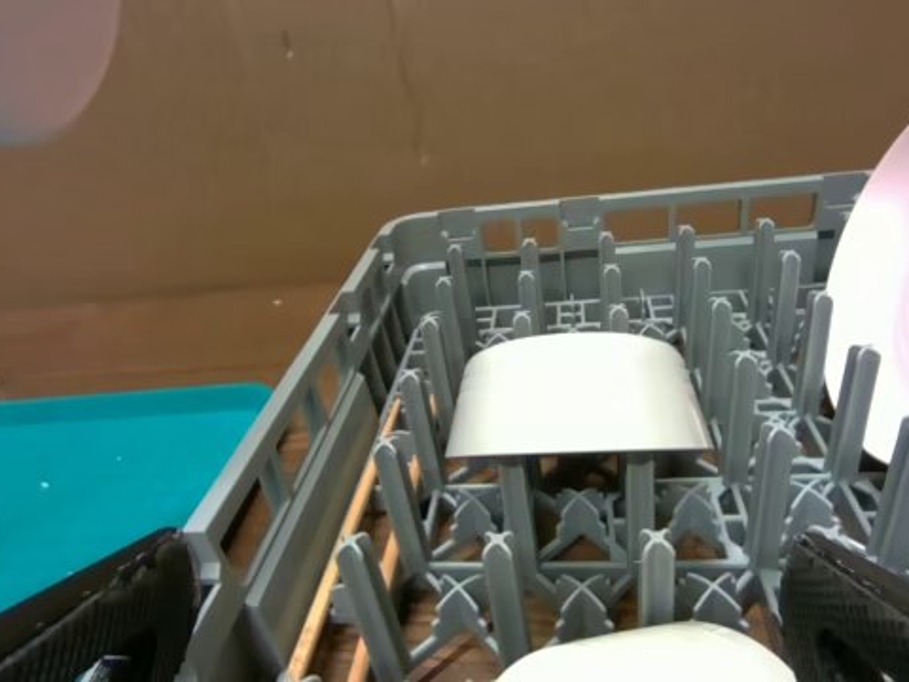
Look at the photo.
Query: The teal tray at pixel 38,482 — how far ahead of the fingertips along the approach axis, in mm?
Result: approx. 265 mm
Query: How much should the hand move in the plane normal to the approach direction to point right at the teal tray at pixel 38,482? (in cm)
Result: left: 30.8 cm; down: 19.1 cm
